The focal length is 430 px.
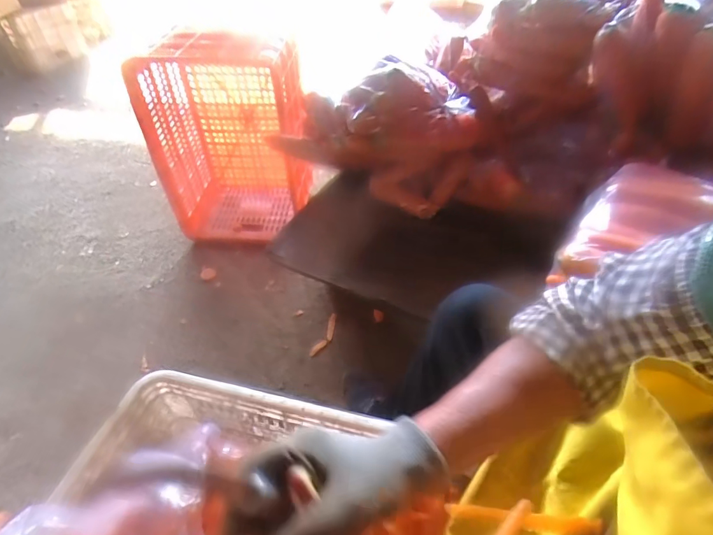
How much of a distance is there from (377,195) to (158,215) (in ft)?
2.299

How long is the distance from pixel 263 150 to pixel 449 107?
60.2cm

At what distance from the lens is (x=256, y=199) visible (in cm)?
133.4

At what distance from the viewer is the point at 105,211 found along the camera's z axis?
1290 mm

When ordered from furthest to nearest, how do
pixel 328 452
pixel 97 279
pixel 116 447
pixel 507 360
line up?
pixel 97 279, pixel 116 447, pixel 507 360, pixel 328 452

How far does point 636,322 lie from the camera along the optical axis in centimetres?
28.0

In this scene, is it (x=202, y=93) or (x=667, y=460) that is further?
(x=202, y=93)

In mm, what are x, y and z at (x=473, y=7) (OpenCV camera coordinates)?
(561, -1248, 2062)

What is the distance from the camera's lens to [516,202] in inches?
35.91

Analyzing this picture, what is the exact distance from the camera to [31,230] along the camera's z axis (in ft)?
4.002

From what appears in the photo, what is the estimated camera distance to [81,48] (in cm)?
181.7

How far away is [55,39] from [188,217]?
1266 mm

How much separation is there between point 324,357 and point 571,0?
841 mm

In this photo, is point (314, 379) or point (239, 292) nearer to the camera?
point (314, 379)

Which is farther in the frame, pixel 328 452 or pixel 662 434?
pixel 328 452

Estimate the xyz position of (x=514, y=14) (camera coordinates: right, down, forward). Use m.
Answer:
(0.272, -0.435, 0.740)

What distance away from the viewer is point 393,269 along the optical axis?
987 millimetres

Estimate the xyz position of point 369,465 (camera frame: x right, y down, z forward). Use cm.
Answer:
(0.8, 12.2, 26.5)

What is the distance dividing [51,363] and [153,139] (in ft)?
1.801

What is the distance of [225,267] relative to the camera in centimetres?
113.4

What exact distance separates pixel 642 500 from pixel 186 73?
1212 millimetres

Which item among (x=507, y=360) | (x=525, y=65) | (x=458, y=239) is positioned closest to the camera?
(x=507, y=360)

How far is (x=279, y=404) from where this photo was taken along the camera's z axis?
585 mm
